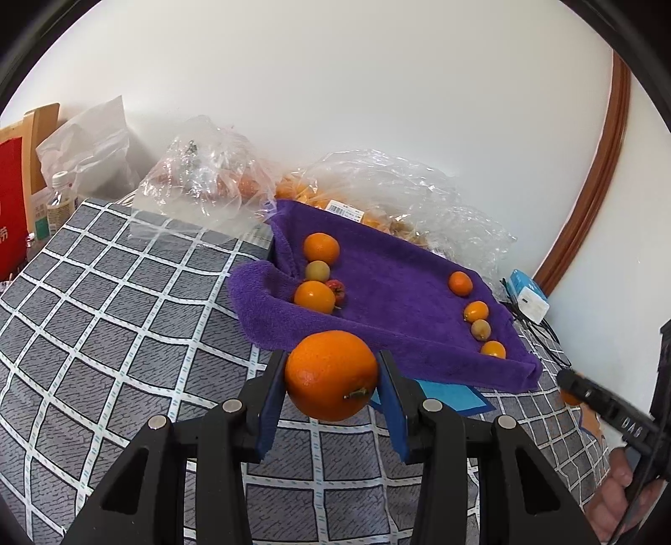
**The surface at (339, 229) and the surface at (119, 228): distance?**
269 millimetres

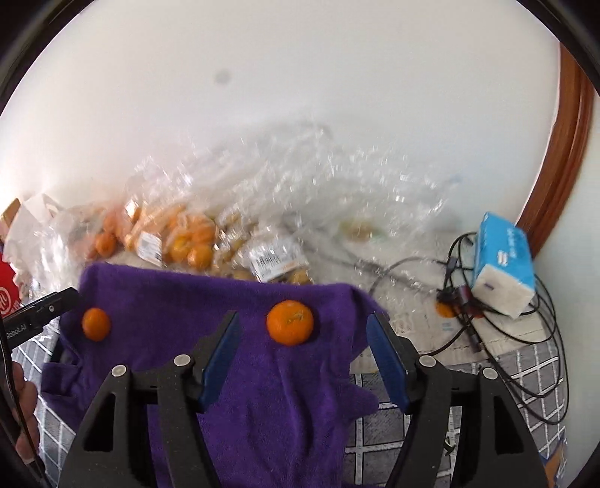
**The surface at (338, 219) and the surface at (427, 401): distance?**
218 millimetres

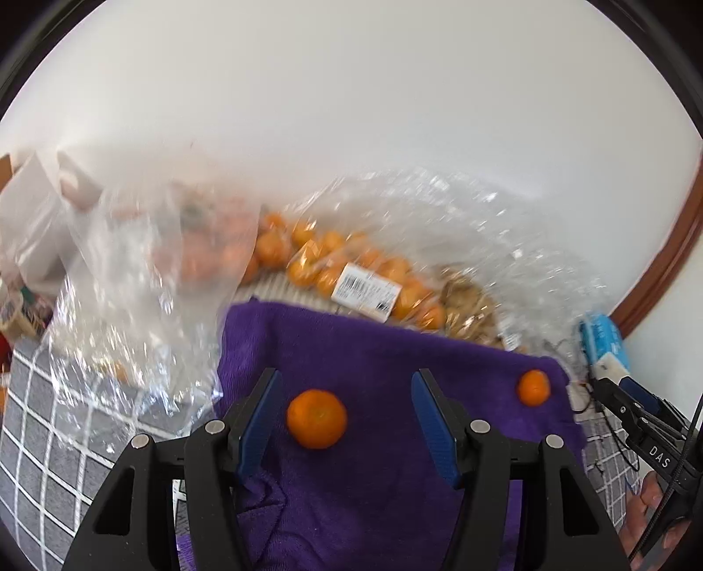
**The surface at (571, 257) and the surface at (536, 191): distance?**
101 millimetres

